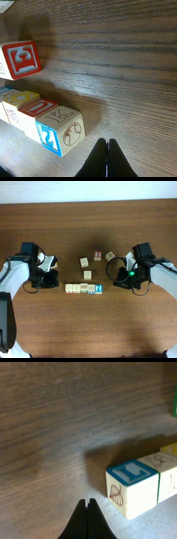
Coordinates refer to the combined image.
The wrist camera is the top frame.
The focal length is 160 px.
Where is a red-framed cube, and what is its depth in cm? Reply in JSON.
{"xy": [14, 60], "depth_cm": 13.6}
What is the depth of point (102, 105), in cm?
12.7
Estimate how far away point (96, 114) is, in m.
0.135
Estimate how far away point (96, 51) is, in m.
0.111
